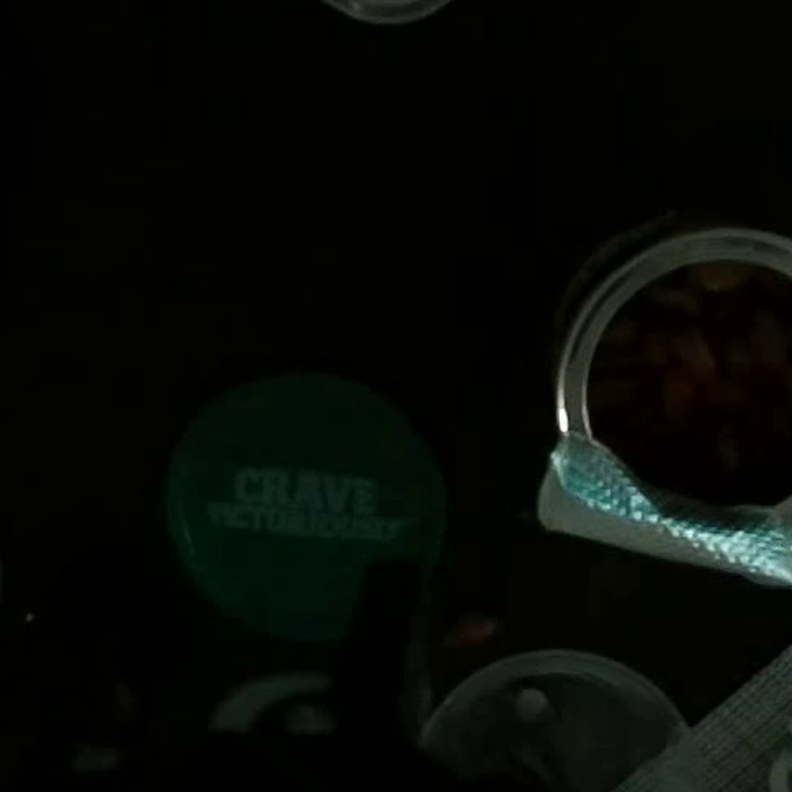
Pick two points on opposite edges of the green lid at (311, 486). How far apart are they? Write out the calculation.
True size ≈ 8.6 cm
Edge pixels: (197, 588), (396, 413)
Apparent size = √((396 − 197)² + (588 − 413)²) = 265 px
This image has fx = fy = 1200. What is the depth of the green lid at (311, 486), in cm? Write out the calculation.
Distance from the camera = focal length × true size / apparent size = 1200 × 8.6 / 265 = 38.9 cm
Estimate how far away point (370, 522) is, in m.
0.379
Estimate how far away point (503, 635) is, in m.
0.392
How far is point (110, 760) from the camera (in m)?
0.107
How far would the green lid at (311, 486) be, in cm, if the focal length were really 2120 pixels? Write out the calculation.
Distance from the camera = focal length × true size / apparent size = 2120 × 8.6 / 265 = 68.8 cm
